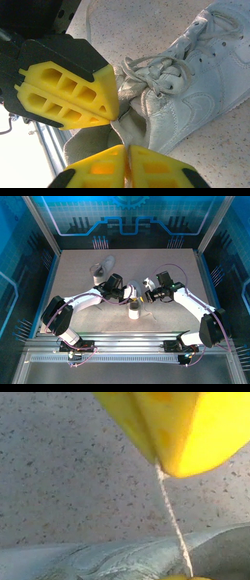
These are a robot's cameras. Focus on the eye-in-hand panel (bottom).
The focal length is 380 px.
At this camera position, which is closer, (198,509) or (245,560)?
(245,560)

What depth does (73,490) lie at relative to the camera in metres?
0.260

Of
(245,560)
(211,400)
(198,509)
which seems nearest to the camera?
(211,400)

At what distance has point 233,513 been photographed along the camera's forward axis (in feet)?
0.729

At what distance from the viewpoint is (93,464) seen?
0.265 metres

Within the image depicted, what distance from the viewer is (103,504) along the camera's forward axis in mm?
250

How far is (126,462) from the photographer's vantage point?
0.845 feet

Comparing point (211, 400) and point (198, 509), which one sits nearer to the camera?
point (211, 400)

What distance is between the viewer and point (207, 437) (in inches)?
3.01

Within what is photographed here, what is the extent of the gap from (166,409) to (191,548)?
6.7cm

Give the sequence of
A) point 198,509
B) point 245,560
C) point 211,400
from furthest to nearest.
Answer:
1. point 198,509
2. point 245,560
3. point 211,400

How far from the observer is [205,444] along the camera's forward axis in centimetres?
7.9

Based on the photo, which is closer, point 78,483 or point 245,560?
point 245,560

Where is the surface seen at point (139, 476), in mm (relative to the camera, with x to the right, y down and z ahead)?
(10, -7, 250)

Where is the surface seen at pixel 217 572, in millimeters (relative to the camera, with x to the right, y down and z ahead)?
(34, 32, 136)

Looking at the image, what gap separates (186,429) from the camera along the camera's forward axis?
0.072 m

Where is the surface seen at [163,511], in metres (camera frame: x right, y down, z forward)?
(0.024, 0.016, 0.236)

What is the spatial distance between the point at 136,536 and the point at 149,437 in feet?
0.505

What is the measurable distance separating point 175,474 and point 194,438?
15 millimetres

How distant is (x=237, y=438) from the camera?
0.082 m

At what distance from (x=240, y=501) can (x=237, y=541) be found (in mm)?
100

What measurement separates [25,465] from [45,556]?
0.334 ft

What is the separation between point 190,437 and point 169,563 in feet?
0.202
